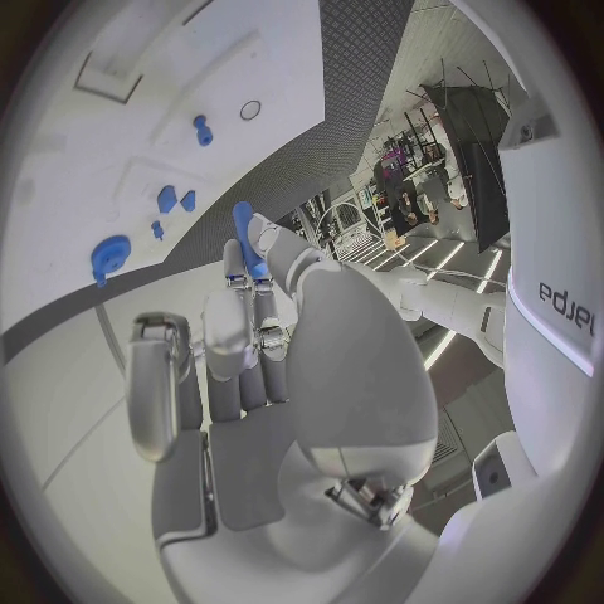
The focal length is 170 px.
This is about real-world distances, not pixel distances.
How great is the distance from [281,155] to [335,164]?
213 mm

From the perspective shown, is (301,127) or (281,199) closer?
(301,127)

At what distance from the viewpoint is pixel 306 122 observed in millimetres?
185

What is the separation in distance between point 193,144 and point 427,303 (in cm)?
51.2

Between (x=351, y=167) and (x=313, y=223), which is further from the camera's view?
(x=313, y=223)

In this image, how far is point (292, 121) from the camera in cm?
17.1

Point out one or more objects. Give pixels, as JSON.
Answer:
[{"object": "gear", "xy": [110, 258]}]

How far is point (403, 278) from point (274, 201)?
0.38 metres

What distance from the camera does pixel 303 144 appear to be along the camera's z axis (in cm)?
24.0

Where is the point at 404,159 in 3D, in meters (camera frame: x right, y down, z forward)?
(1.477, -1.548, 1.698)

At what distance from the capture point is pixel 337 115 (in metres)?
0.20

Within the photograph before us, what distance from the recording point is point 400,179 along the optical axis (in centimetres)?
188.1

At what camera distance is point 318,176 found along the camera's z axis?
1.373ft

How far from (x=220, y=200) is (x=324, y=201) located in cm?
49.3

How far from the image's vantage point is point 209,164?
16.3 centimetres

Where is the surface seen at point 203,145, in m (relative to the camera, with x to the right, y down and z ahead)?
(-0.080, -0.108, 0.109)

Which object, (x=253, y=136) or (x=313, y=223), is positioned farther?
(x=313, y=223)

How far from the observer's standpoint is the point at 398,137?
5.485ft
